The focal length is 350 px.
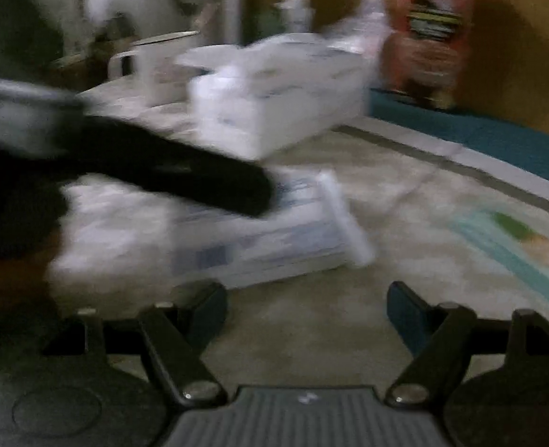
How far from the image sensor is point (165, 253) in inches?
7.57

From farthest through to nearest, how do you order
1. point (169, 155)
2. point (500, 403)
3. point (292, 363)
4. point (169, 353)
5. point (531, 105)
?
1. point (531, 105)
2. point (292, 363)
3. point (169, 155)
4. point (169, 353)
5. point (500, 403)

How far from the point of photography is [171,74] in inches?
15.23

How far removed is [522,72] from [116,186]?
0.50 metres

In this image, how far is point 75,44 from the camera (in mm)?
664

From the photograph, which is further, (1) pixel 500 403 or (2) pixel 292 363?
(2) pixel 292 363

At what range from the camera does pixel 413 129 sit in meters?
0.31

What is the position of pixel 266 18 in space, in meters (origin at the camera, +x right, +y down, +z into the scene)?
(-0.018, -0.331, 0.505)

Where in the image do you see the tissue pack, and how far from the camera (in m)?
(277,91), 0.258 m

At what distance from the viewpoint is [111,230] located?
0.697 feet

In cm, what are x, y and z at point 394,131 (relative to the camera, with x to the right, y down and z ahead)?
(11.2, -8.6, 30.8)

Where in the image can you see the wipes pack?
(267,238)

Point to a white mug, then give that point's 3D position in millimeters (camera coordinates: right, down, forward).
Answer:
(159, 63), at (-142, -188, 375)

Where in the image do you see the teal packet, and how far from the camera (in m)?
[537,257], 0.149 m

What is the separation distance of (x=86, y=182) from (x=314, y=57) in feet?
0.74

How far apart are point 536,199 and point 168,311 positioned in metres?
0.25

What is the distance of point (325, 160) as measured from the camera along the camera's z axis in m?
0.27

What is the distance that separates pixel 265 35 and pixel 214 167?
0.52 m

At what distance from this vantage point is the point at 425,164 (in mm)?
255

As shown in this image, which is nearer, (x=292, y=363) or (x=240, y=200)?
(x=240, y=200)

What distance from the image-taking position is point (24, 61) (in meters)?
0.13
